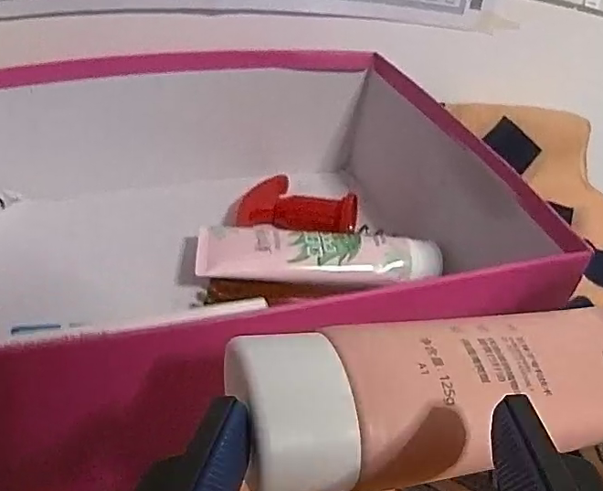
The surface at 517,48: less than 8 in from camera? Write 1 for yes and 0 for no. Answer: 0
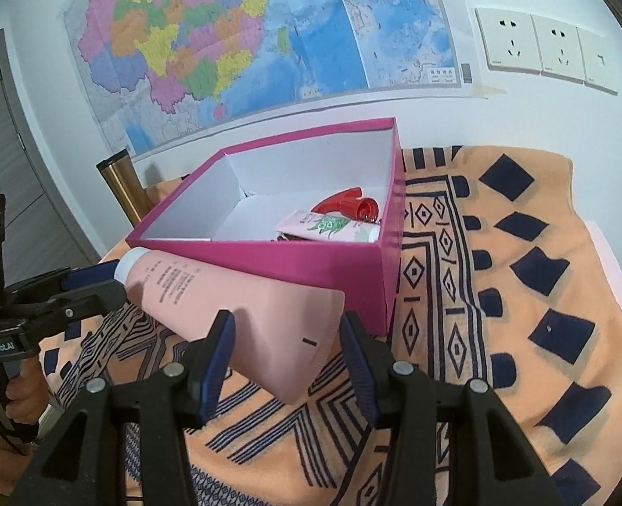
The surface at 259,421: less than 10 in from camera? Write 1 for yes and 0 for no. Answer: 1
